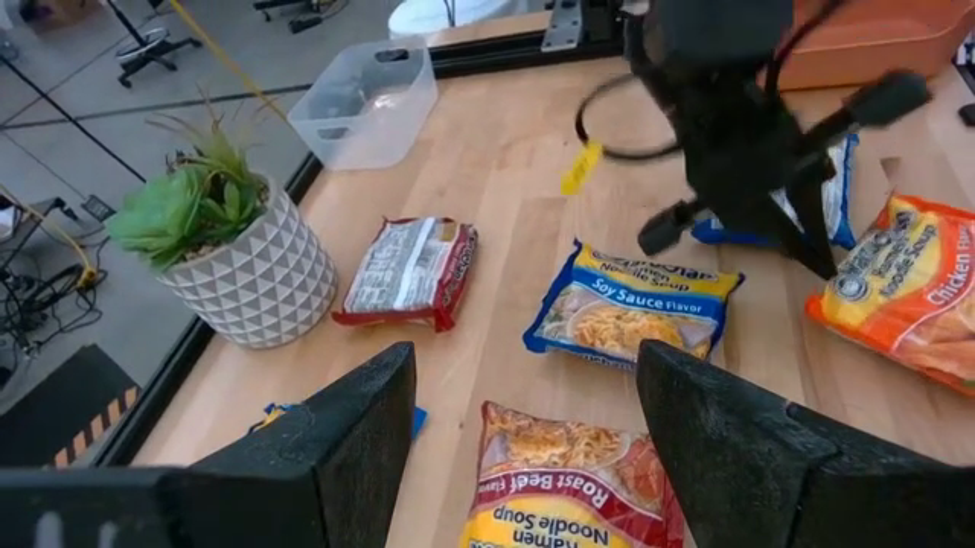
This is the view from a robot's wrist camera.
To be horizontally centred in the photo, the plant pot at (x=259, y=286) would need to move right.
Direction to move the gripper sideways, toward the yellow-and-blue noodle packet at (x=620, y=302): right.
